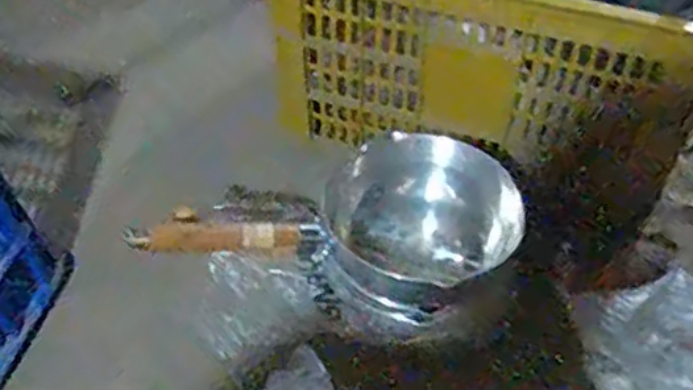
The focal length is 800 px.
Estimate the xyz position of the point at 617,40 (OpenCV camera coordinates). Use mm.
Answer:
(279, -159, 838)

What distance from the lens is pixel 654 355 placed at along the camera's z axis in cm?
86.7

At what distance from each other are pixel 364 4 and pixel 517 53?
0.177m

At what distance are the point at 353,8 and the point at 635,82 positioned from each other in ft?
1.038

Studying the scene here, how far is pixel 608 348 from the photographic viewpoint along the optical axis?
2.848 feet

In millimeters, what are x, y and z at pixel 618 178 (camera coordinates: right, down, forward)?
(312, -18, 924)

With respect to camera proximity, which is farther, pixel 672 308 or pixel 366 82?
pixel 366 82

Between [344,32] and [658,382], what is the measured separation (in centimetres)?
52.4

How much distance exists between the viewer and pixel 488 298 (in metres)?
0.862

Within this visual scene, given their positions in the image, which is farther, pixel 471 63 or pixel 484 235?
pixel 471 63

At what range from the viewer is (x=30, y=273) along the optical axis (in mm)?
931

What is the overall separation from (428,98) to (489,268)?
24.8 cm

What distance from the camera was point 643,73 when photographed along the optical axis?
858 mm

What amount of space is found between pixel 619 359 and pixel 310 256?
35.5cm

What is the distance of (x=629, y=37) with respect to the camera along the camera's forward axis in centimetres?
83.7

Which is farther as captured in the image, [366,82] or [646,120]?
[366,82]

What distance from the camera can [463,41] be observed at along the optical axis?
3.009 ft

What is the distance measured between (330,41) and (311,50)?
1.20 inches

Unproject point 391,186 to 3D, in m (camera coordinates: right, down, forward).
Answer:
(0.049, -0.009, 0.870)

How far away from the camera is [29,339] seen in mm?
930

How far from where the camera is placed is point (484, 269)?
2.726 ft
